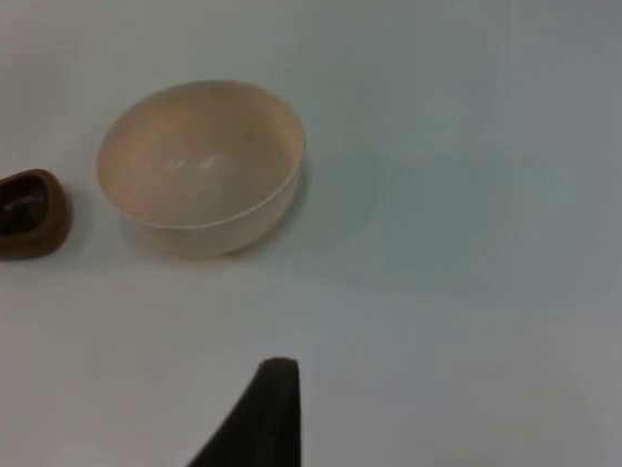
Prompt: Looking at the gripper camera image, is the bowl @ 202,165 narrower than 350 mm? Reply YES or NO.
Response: YES.

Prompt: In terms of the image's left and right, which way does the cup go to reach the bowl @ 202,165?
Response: Right.

